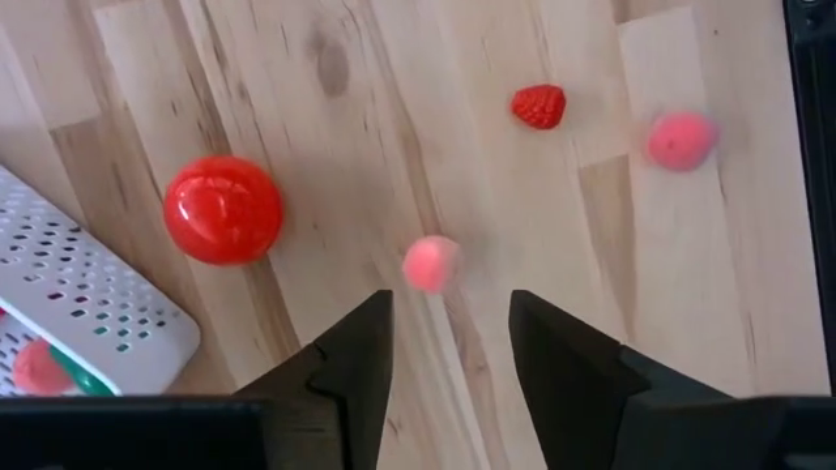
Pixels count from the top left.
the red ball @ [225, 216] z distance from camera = 0.197m.
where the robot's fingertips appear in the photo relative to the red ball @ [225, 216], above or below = Below.
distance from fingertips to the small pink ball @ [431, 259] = 0.110m.
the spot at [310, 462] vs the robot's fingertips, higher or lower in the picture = Lower.
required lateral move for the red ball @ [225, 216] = Left.
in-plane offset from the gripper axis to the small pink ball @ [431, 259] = Left 0.005m, down 0.029m.
